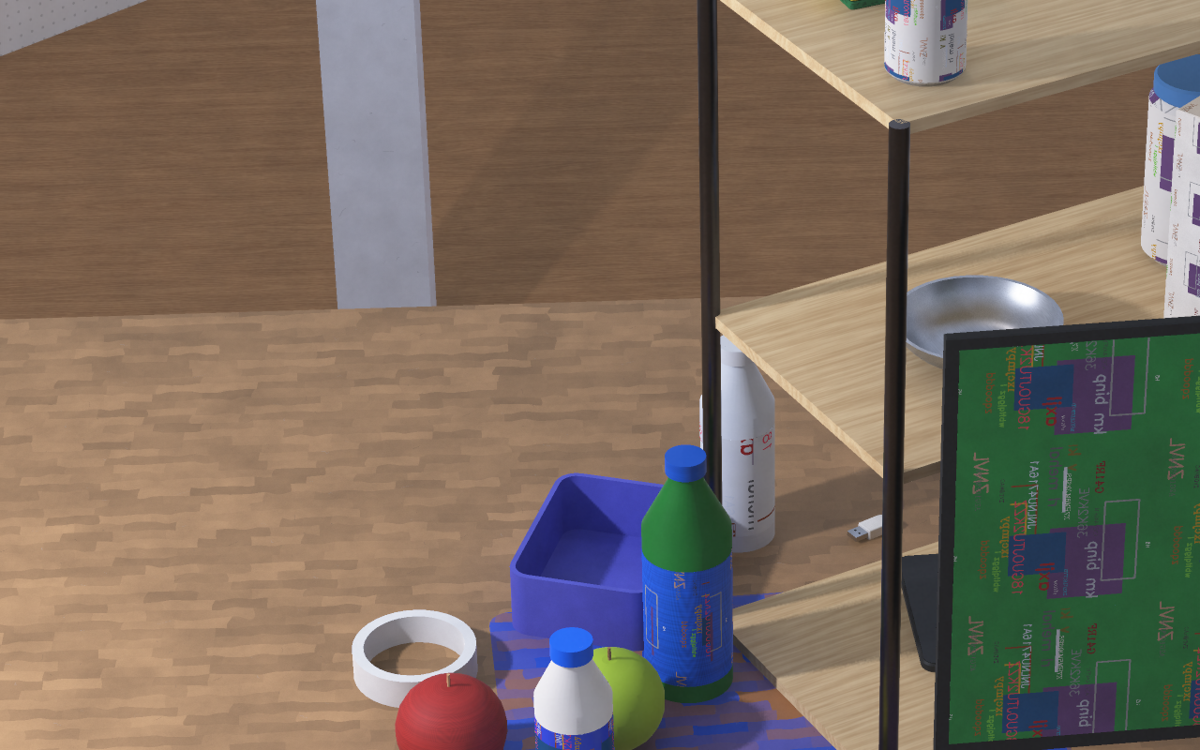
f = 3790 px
Checking: how far is pixel (x=164, y=694) from my camera right now in feet?
Around 9.3 ft.
Estimate the camera's range to the bottle at pixel (x=573, y=697). I need it in feet.
Around 8.6 ft.
Camera-to-bin at pixel (x=584, y=562) range in feet?
Around 9.7 ft.
How far does pixel (x=1044, y=603) lie from the point of view of this shot in feet?
Around 8.3 ft.
From where the camera sits, does pixel (x=1046, y=733) lie nearer than pixel (x=966, y=228)? (Y/N)
Y.
Depth estimate for pixel (x=858, y=468), please. I need it in feet.
Around 10.1 ft.
